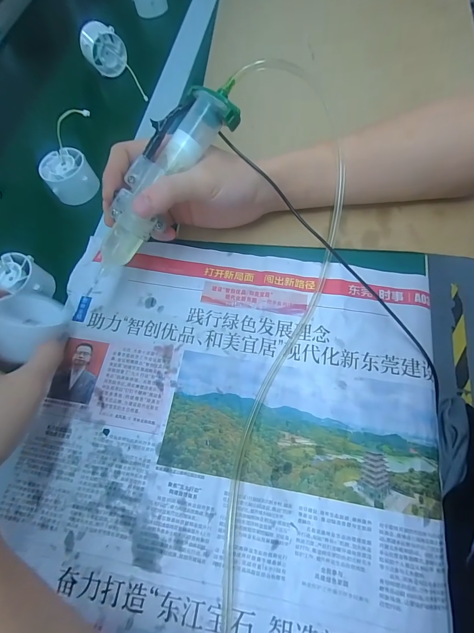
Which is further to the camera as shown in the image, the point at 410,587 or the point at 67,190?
the point at 67,190

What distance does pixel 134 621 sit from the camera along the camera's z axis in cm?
20.9

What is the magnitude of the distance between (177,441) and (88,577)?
105 mm

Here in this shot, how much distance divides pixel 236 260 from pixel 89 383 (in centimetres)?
17.7

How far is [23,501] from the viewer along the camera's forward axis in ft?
0.787

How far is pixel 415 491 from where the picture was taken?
0.750ft

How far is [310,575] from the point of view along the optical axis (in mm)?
216

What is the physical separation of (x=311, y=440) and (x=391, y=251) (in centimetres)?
19.8

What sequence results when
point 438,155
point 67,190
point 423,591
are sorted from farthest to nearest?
point 67,190
point 438,155
point 423,591

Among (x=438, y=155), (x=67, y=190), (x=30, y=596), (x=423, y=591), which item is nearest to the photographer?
(x=30, y=596)

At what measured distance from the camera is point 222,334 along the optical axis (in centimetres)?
28.5

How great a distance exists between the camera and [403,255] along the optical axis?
12.13 inches

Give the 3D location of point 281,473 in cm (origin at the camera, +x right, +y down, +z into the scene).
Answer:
(3.4, 12.0, 24.0)

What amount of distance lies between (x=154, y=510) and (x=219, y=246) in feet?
0.780

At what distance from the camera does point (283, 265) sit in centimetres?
31.0

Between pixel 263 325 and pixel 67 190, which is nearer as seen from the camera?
pixel 263 325

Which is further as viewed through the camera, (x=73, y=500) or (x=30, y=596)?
(x=73, y=500)

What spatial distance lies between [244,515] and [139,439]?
99 millimetres

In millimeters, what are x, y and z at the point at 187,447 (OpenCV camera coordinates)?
(-40, 104, 250)

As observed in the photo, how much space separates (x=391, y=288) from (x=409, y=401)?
10.4 centimetres

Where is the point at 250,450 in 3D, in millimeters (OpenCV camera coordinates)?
(11, 106, 247)

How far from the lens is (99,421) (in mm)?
259

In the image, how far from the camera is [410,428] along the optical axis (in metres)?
0.245
